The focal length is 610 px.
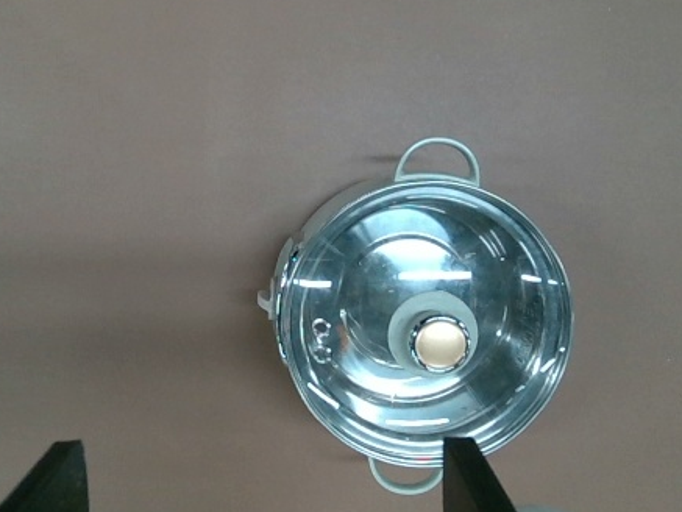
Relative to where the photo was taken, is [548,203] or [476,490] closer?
[476,490]

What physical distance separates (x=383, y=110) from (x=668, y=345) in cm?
39.1

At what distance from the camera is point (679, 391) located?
2.184 feet

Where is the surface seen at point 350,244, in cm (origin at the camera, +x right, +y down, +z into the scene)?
(0.8, -1.1, 57.0)

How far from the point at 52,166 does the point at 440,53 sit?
41.3 centimetres

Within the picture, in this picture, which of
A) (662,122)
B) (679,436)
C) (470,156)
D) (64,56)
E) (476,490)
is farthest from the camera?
(679,436)

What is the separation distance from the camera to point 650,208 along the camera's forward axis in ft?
2.10

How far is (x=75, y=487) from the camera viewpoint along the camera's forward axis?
0.14 meters

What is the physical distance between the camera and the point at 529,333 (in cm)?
54.9

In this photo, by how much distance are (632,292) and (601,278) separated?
0.121ft

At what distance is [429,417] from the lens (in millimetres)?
567

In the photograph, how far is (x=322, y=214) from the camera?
54.6cm

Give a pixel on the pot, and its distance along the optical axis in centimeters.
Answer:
(411, 320), 46.6 centimeters

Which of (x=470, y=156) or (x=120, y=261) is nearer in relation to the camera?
(x=470, y=156)

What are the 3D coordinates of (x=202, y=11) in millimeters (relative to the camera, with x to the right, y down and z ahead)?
(-140, -246, 589)

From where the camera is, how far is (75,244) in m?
0.61

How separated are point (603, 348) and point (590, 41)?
1.045 feet

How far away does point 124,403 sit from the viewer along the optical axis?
63.4 centimetres
